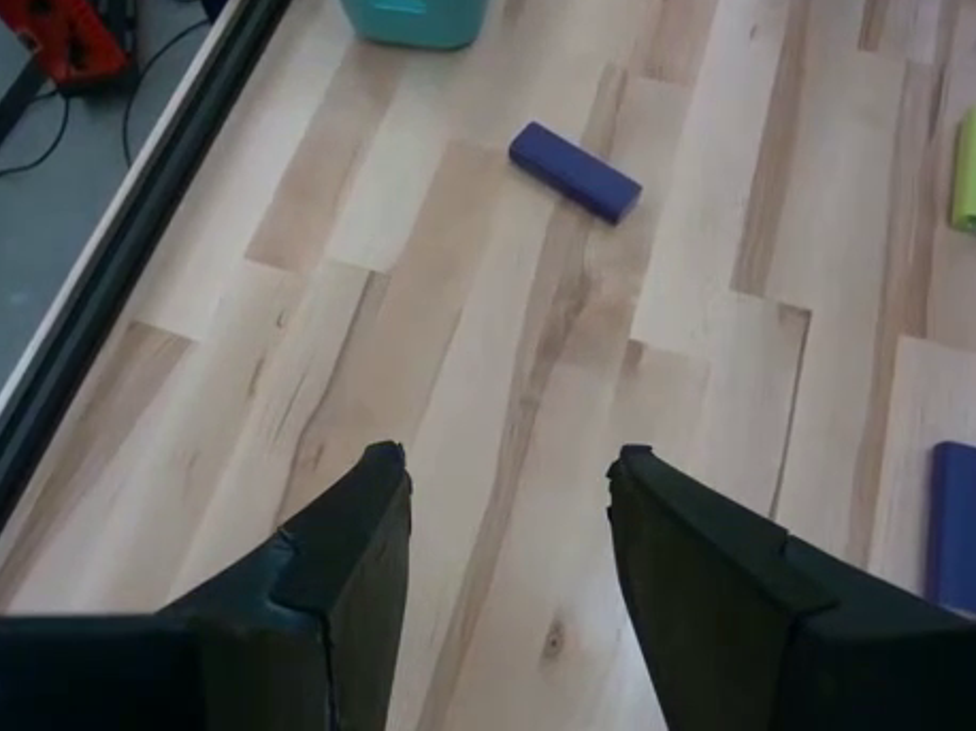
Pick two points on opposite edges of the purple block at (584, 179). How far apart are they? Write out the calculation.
Physical size ≈ 7.9 cm
Opposite edges: (514, 136), (632, 209)
Size in the image = √((632 - 514)² + (209 - 136)²) = 139 px
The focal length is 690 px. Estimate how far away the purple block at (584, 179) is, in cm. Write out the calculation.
Distance from the camera = focal length · physical size / size in the image = 690 · 7.9 / 139 = 39.2 cm
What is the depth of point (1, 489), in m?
0.34
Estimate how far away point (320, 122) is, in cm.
42.6
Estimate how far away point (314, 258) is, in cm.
39.2
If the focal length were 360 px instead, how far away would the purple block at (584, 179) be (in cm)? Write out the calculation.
Distance from the camera = focal length · physical size / size in the image = 360 · 7.9 / 139 = 20.5 cm
